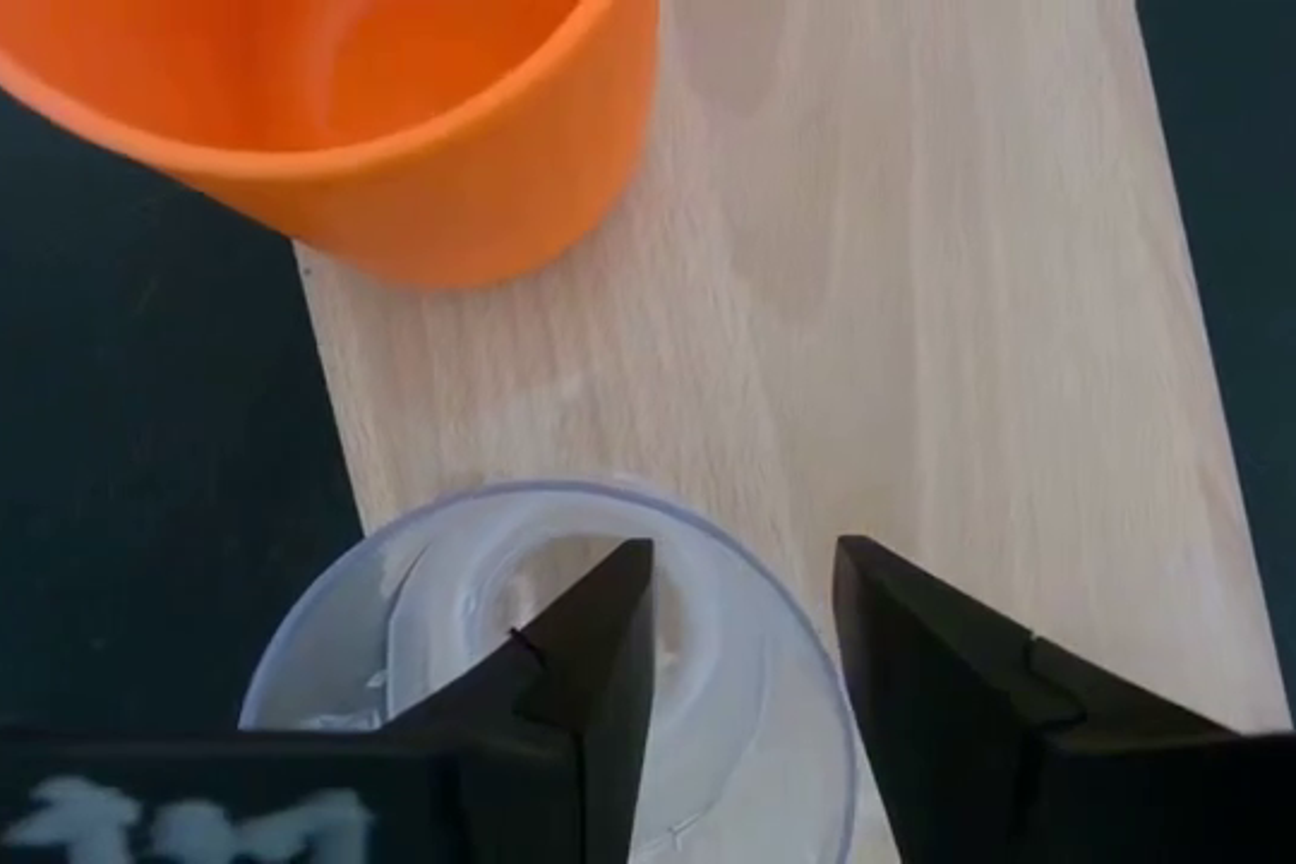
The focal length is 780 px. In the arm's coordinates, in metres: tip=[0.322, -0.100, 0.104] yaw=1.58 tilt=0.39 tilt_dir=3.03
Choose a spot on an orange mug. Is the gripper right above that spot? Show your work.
Orange mug: pixel (310, 92)
Where the gripper would land: (704, 535)
Gap right in the picture ~ -0.083 m
Gap up in the picture ~ 0.094 m
Picture right, in the arm's axes = (cos(yaw), sin(yaw)) = (cos(1.58), sin(1.58)) = (-0.009, 1.000)
Picture up, in the arm's axes = (-sin(yaw), cos(yaw)) = (-1.000, -0.009)
Move = gap right * picture right + gap up * picture up = -0.083 * (-0.009, 1.000) + 0.094 * (-1.000, -0.009) = (-0.093, -0.084) m
New position = tip + move = (0.322, -0.100) + (-0.093, -0.084) = (0.229, -0.184) m
Length of the move = sqrt((-0.093)**2 + (-0.084)**2) = 0.125 m
Lined up (within 0.02 m)? 0.125 >= 0.02, so no
